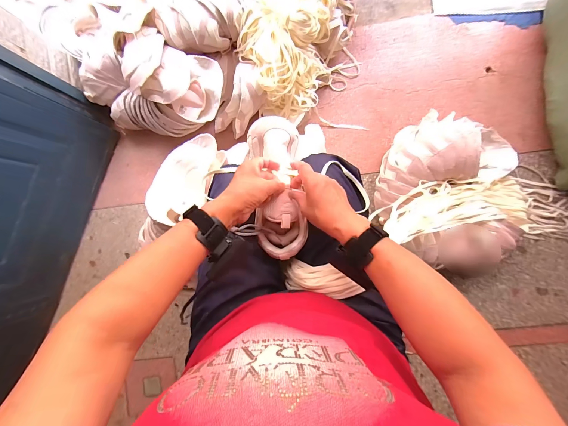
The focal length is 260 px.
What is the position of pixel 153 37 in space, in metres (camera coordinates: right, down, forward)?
(-0.366, -0.490, 0.711)

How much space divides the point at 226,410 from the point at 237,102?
2.438 ft

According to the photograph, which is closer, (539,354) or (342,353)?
(342,353)

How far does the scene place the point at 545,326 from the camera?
83.9cm

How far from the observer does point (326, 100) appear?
88.0cm

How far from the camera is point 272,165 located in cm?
43.2

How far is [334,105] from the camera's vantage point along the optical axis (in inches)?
34.62

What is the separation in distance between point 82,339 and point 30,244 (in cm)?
78.7

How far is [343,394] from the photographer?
0.17 metres

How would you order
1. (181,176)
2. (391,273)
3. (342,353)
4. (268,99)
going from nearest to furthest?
(342,353), (391,273), (181,176), (268,99)

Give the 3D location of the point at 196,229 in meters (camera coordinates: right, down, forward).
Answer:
(-0.106, 0.020, 0.314)

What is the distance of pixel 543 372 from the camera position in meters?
0.83

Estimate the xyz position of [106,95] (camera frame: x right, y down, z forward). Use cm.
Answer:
(-56.0, -37.0, 80.2)

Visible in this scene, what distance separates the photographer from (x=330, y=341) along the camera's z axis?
24.4 centimetres

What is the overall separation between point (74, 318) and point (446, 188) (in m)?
0.83

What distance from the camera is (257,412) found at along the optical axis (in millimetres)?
159

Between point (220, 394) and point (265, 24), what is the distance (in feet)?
2.66

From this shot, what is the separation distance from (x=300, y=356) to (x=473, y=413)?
5.74 inches

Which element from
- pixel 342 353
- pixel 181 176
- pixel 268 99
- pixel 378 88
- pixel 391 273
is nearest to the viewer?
pixel 342 353

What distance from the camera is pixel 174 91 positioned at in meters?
0.70

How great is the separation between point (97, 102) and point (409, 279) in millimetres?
990

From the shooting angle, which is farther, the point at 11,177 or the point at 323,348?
the point at 11,177

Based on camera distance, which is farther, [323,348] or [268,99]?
[268,99]
